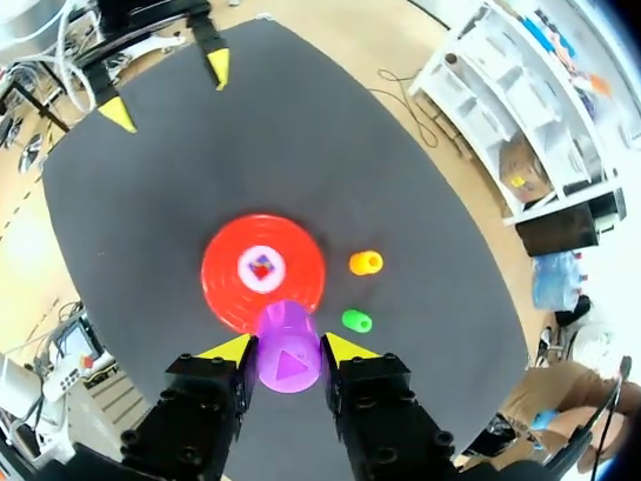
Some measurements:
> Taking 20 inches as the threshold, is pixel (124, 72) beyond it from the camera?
yes
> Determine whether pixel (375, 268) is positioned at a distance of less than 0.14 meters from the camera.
no
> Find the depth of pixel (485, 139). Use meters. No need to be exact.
1.19 meters
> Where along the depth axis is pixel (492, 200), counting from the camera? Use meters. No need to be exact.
1.41 meters
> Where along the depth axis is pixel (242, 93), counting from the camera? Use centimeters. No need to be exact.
39 centimeters
